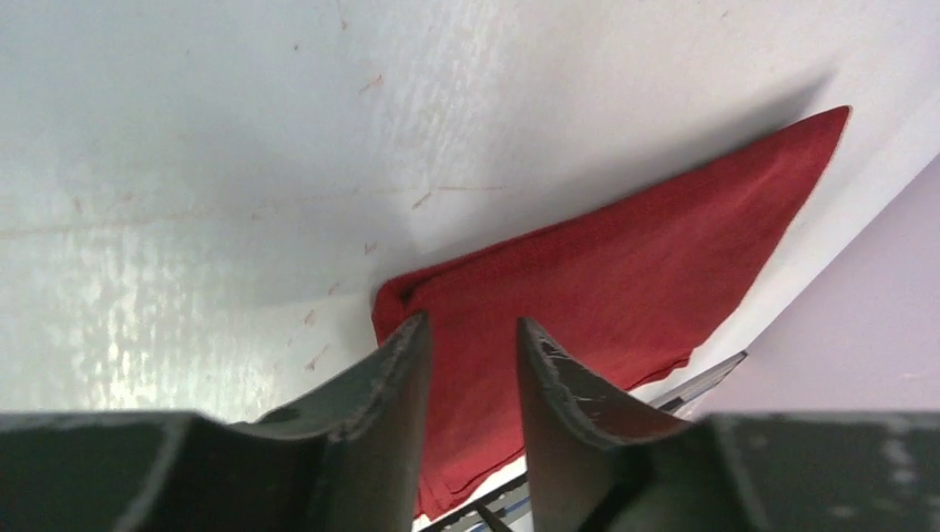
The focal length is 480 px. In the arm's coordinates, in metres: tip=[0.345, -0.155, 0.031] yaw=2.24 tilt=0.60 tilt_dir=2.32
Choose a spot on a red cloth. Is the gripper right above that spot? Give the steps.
Red cloth: at (631, 277)
Spot straight below the gripper: (443, 296)
Offset right in the picture ≈ 0.097 m
Offset up in the picture ≈ -0.048 m (as if seen from straight overhead; perspective puts the point's pixel above the landing spot)
Picture right, in the arm's axes = (cos(yaw), sin(yaw)) = (cos(2.24), sin(2.24)) = (-0.620, 0.784)
Picture up, in the arm's axes = (-sin(yaw), cos(yaw)) = (-0.784, -0.620)
Move = offset right * picture right + offset up * picture up = 0.097 * (-0.620, 0.784) + (-0.048) * (-0.784, -0.620) = (-0.023, 0.106) m
New position = tip + move = (0.345, -0.155) + (-0.023, 0.106) = (0.322, -0.049) m
Length of the move = sqrt((-0.023)^2 + 0.106^2) = 0.108 m
Lined up (within 0.02 m)? 0.108 >= 0.02, so no
